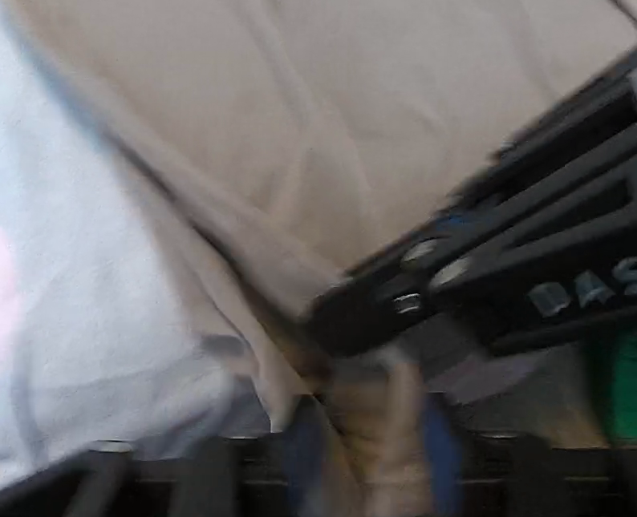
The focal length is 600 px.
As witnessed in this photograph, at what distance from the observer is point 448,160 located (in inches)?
8.26

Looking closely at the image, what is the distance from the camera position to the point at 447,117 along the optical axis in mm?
217

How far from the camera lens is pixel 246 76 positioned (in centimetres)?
21.1

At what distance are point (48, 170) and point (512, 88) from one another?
0.180 meters

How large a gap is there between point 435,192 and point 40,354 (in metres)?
0.140

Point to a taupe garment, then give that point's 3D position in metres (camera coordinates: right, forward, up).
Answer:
[291,11], at (-0.012, 0.230, 0.100)

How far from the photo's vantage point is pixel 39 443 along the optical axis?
16.1 cm

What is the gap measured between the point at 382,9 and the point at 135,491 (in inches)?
8.34

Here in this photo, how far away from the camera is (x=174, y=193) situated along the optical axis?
0.608ft

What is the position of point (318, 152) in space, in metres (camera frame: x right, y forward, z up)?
(0.000, 0.201, 0.036)

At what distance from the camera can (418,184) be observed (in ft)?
0.668

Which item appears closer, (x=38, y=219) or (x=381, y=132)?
(x=38, y=219)

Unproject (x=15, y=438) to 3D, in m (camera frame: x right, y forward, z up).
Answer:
(-0.093, 0.160, -0.054)

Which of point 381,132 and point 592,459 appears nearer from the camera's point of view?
point 592,459

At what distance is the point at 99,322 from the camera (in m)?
0.173

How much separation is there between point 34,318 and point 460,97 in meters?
0.172

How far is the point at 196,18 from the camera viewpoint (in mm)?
222
